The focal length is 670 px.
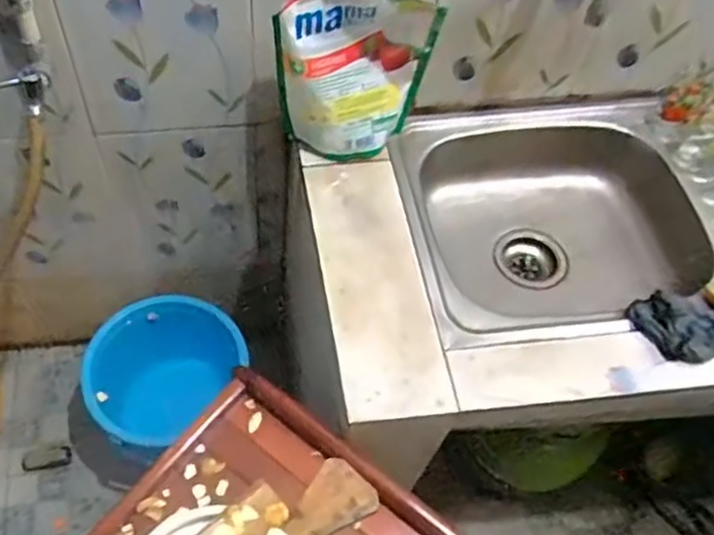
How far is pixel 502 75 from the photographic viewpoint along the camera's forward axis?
40.13 inches

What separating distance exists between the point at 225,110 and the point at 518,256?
0.506 metres

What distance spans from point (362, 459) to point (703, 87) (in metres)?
0.704

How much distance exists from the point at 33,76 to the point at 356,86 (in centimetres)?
41.3

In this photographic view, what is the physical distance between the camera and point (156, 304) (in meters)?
1.247

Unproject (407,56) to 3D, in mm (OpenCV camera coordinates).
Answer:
(62, -274, 905)

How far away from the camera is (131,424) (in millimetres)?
1183

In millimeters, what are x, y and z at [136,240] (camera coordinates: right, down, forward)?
(-415, -51, 1220)

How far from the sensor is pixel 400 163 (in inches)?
39.09

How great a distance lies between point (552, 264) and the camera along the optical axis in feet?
3.535

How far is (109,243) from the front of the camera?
121.9 centimetres

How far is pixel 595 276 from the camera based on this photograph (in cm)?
105.7

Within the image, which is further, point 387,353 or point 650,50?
point 650,50

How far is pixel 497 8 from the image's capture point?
0.924m

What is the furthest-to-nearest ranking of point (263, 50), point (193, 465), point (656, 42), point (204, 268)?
point (204, 268)
point (656, 42)
point (263, 50)
point (193, 465)

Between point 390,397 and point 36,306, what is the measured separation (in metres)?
0.874

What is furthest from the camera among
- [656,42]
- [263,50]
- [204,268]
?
[204,268]

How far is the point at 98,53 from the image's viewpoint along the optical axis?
86.9 centimetres

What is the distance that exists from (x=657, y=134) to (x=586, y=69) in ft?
0.470

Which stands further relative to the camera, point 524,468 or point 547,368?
point 524,468

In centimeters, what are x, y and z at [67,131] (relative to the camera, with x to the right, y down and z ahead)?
(-43.5, -20.4, 96.7)

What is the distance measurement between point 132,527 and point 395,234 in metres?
0.499
